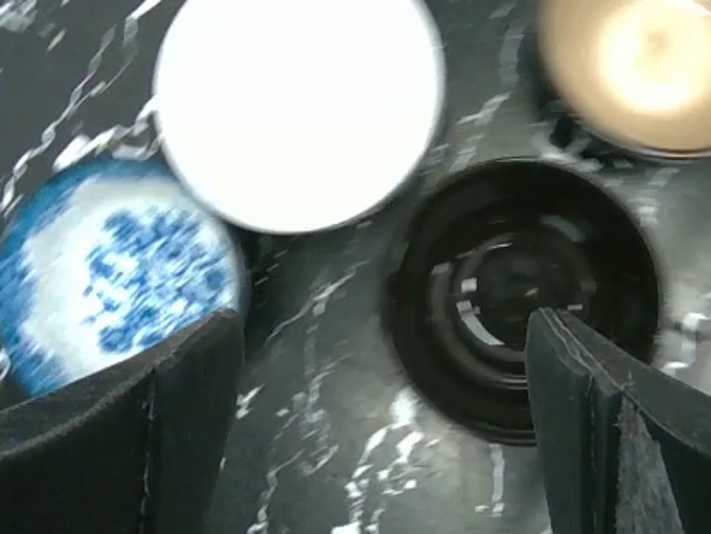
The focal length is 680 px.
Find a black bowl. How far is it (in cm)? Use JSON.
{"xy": [513, 238], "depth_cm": 30.9}
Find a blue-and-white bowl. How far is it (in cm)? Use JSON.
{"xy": [112, 259], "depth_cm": 33.5}
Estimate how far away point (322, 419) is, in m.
0.333
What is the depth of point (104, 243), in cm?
33.2
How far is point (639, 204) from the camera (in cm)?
31.5
